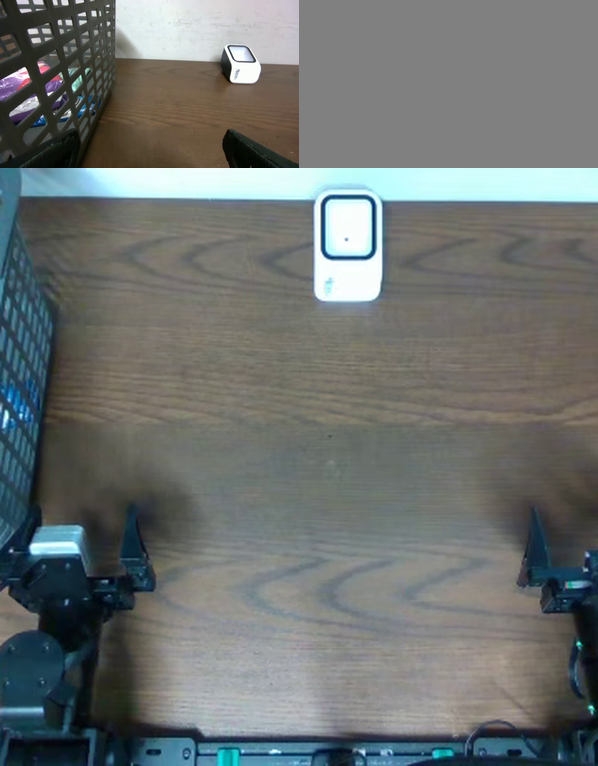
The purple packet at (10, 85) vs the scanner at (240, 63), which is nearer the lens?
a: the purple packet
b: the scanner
a
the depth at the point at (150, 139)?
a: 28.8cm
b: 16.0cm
a
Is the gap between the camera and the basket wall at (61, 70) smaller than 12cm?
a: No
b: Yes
a
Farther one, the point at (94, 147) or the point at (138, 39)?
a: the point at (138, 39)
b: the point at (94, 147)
a
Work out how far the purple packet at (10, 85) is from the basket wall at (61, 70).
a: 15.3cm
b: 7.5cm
a
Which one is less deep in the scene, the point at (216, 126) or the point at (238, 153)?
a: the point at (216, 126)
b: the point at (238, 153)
b
